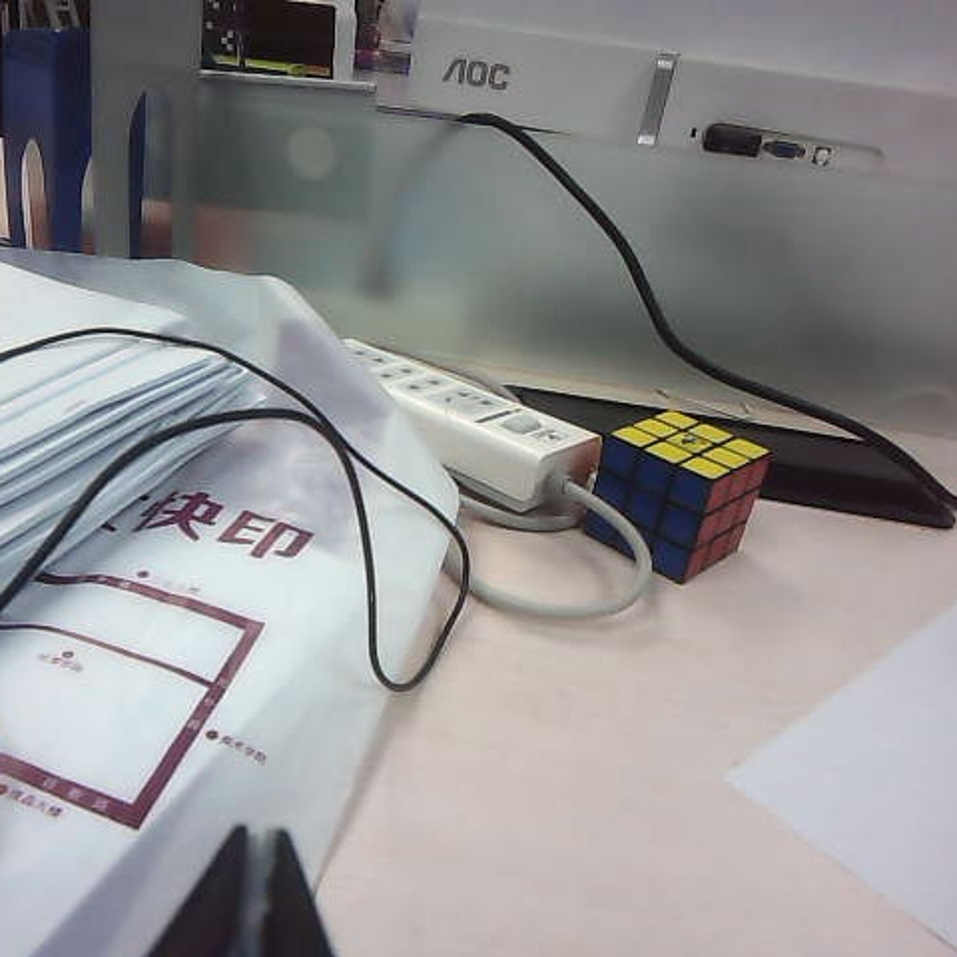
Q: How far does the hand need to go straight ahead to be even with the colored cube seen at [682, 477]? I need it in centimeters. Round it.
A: 30 centimeters forward.
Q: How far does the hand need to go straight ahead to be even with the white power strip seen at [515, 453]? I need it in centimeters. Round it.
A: 34 centimeters forward.
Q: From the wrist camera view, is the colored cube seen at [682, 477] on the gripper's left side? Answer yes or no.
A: no
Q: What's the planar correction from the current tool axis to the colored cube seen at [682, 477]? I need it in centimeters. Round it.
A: Move the gripper 16 centimeters right and 12 centimeters down.
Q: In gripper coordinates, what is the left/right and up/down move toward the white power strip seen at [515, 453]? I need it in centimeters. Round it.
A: Go 9 centimeters right and 13 centimeters down.
